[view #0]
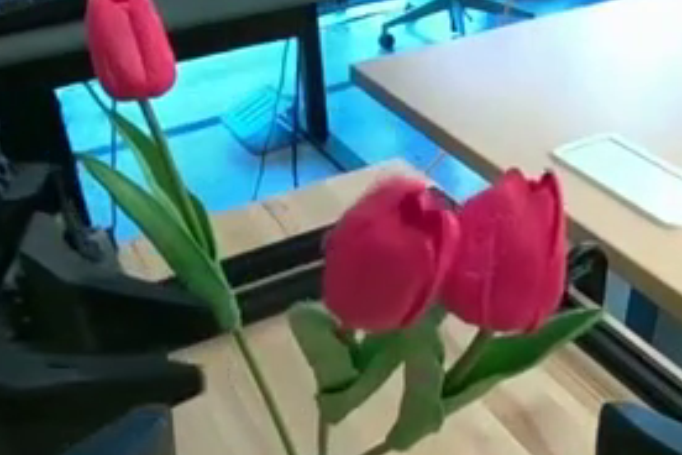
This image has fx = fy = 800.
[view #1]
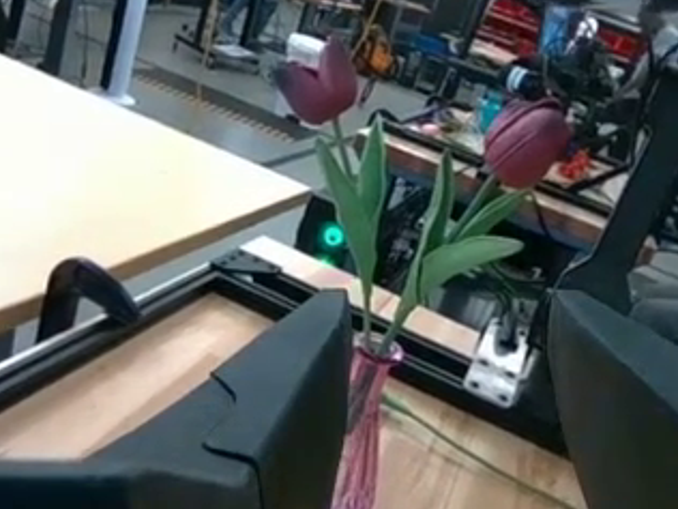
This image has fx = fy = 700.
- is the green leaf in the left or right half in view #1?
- Right.
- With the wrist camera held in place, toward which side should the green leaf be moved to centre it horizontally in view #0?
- Left.
